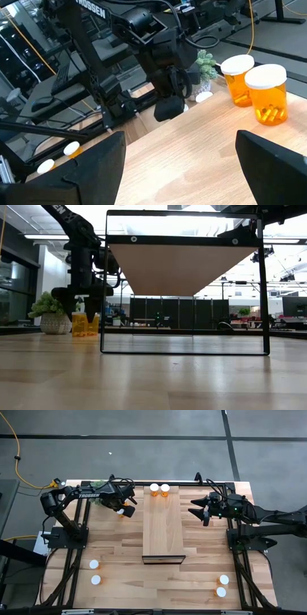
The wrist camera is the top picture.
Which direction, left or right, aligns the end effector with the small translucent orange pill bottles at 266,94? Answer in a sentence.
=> For alignment with the small translucent orange pill bottles at 266,94, the direction of travel is right.
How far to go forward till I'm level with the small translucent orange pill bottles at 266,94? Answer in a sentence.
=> Depth-wise, along the approach, the small translucent orange pill bottles at 266,94 lies in front of the fingers by 13.5 centimetres.
